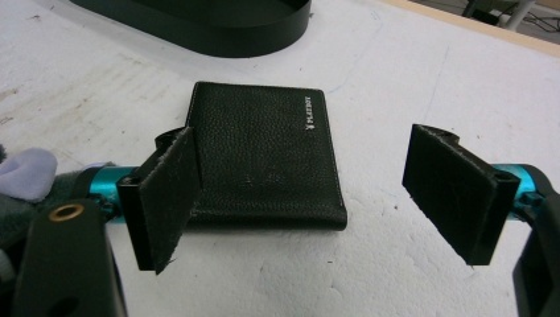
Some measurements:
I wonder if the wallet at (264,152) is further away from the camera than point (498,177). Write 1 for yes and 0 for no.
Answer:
1
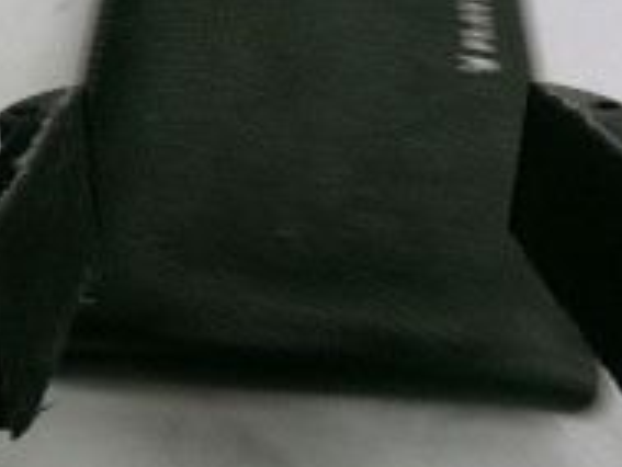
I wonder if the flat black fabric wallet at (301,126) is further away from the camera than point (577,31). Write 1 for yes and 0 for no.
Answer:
0
